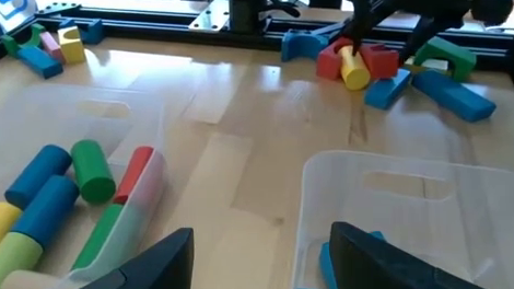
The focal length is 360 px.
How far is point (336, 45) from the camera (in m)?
0.454
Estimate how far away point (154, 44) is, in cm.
55.6
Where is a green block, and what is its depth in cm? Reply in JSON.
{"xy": [437, 49], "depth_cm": 42.4}
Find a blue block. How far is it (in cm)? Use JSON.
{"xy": [471, 106], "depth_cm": 37.2}
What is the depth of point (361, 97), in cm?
42.4
